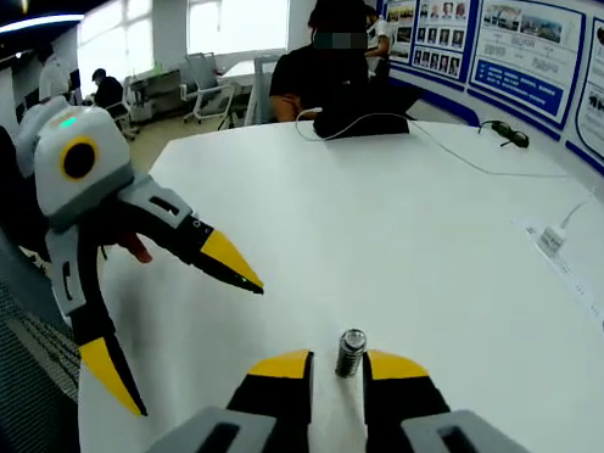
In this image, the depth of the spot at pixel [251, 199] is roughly 338 mm.
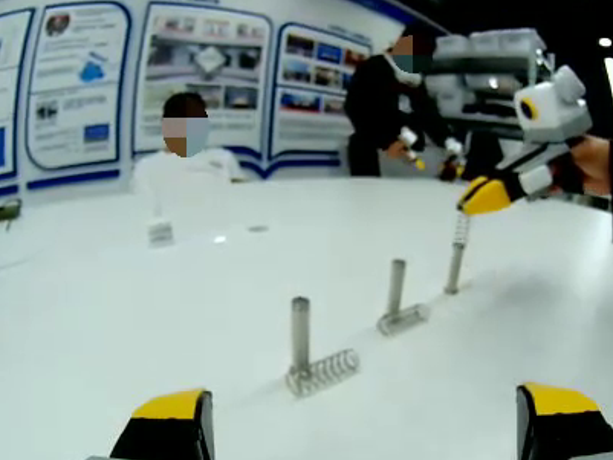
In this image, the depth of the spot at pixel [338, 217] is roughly 659 mm.
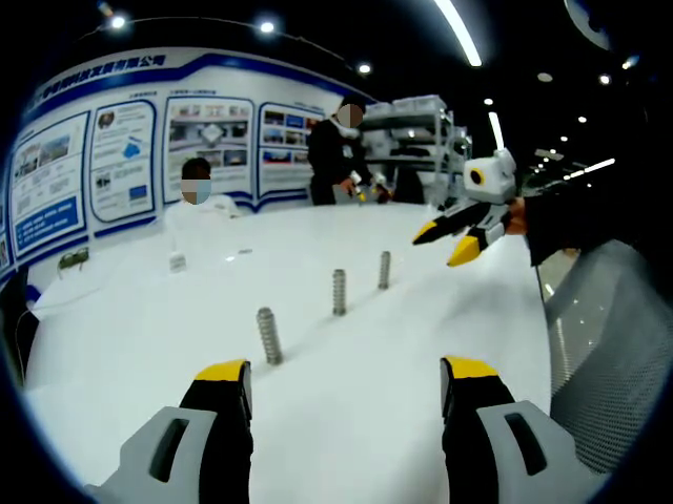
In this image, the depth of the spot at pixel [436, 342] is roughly 216 mm.
